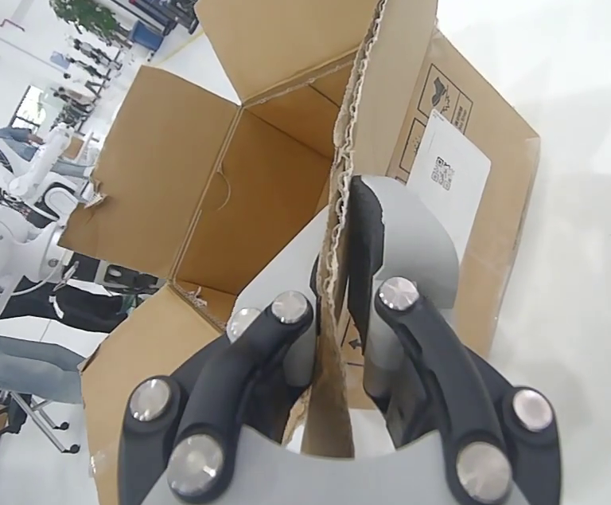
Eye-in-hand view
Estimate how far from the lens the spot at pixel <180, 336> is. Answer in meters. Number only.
0.343

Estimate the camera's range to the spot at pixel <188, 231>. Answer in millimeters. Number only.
454

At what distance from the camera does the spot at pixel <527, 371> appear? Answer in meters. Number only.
0.277

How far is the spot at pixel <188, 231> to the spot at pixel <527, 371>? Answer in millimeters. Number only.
367

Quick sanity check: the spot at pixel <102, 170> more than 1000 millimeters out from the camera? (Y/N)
N.

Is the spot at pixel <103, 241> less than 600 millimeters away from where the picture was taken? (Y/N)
Y.

